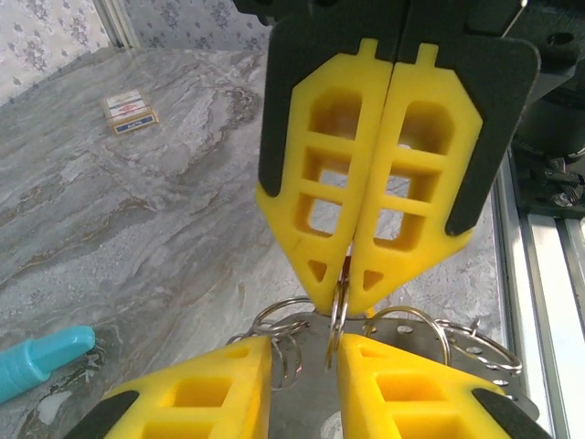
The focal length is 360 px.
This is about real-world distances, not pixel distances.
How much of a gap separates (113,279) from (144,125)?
9.97 inches

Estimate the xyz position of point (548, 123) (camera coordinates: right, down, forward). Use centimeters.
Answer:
(24.0, -9.1, 33.7)

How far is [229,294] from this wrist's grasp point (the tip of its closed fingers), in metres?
0.21

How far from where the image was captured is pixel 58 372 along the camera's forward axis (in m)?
0.26

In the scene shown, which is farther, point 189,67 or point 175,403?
point 189,67

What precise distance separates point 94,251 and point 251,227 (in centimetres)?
15.1

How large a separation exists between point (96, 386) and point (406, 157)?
10.77 inches

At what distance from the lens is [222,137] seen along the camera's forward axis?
17.79 inches

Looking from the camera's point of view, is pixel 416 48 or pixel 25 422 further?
pixel 25 422

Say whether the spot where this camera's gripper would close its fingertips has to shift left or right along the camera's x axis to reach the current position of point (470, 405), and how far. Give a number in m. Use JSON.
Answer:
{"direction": "right", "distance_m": 0.027}

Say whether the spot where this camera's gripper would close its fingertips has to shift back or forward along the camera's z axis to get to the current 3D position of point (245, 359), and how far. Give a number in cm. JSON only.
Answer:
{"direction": "back", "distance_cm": 1.7}

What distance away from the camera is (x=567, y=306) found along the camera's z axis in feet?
0.86

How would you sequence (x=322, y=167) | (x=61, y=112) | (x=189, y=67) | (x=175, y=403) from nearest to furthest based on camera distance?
(x=175, y=403) → (x=322, y=167) → (x=61, y=112) → (x=189, y=67)

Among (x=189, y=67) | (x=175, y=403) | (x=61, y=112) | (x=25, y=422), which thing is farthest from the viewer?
(x=189, y=67)

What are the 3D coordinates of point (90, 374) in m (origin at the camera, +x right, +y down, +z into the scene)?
(-0.150, 0.112, 0.257)

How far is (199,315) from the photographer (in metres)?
0.28

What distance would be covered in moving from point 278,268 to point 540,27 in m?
0.25

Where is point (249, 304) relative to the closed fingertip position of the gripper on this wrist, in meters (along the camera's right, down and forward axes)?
(-0.039, 0.032, 0.193)

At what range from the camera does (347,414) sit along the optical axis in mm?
67

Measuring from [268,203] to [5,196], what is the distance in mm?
462

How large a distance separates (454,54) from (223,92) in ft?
1.68

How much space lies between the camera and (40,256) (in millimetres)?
340

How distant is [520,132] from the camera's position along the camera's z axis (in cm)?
36.7

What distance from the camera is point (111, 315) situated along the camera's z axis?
290 millimetres

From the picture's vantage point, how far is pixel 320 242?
8.8 centimetres

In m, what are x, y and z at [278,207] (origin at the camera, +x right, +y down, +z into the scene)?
(-0.005, -0.003, 0.087)

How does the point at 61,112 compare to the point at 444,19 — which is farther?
the point at 61,112
